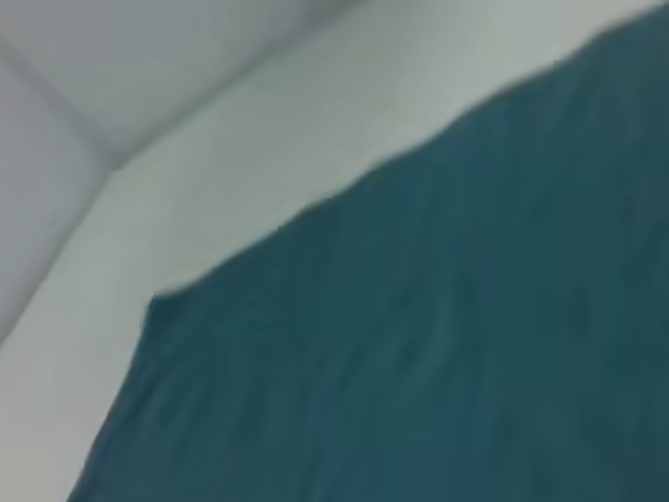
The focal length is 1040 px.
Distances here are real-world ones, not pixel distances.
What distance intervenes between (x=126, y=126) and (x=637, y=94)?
0.90 meters

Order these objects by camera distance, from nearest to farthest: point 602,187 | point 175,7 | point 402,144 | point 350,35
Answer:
1. point 602,187
2. point 402,144
3. point 350,35
4. point 175,7

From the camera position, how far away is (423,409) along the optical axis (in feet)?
1.63

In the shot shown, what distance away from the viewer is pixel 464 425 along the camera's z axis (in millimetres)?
466

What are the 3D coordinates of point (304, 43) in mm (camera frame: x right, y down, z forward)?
(-33, -225, 1125)

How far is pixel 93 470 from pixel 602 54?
1.405 ft

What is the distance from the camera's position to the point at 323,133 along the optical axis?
0.88 m

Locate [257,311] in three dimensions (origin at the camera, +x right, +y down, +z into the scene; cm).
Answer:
(-5.2, 4.1, 71.3)

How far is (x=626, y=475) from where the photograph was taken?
1.247 feet

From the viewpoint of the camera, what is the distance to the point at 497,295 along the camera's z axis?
0.52 meters

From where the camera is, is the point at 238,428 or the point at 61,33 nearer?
the point at 238,428

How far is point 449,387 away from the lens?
495 millimetres

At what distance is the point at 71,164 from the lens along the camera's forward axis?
1.34 m

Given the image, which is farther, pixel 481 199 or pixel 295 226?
pixel 295 226

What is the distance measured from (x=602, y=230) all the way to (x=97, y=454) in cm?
40.6

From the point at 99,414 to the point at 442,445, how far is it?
412 millimetres

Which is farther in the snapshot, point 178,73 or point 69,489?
point 178,73

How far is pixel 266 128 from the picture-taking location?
1005mm

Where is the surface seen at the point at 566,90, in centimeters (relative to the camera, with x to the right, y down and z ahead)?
(13.6, -9.4, 61.7)

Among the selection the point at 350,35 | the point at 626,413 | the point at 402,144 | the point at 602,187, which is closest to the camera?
the point at 626,413

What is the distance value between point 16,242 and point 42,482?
0.52m

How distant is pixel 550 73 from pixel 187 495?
1.098ft

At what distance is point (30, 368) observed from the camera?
3.363 ft
